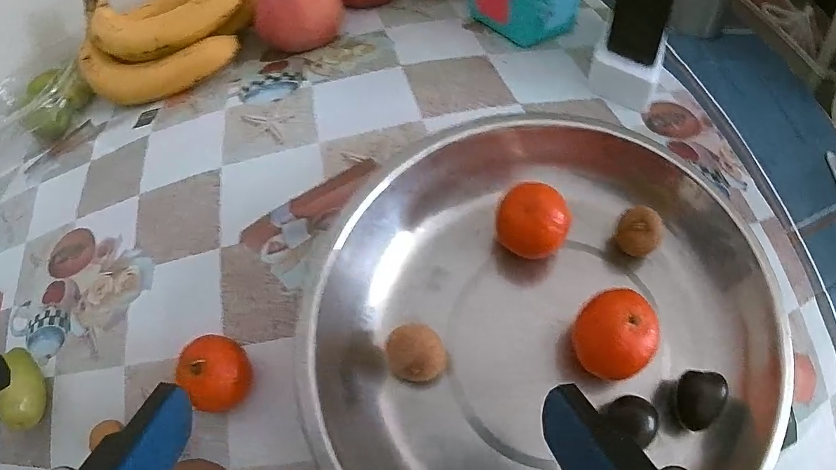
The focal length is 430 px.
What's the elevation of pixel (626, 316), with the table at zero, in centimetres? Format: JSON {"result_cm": 3.4}
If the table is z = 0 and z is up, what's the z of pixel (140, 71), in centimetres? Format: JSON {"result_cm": 2.9}
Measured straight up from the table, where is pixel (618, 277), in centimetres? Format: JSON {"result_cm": 0.0}
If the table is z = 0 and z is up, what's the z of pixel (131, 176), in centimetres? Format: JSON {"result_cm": 0.0}
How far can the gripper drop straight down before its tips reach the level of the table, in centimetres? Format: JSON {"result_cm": 6.2}
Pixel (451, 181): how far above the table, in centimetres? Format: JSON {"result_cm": 1.5}
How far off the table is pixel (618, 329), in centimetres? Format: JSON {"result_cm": 3.3}
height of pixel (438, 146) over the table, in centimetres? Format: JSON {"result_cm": 3.2}
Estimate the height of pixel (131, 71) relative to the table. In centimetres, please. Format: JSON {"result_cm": 3.1}
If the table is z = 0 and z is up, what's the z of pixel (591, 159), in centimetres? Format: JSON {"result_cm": 1.8}
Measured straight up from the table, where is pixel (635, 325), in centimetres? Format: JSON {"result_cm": 3.4}
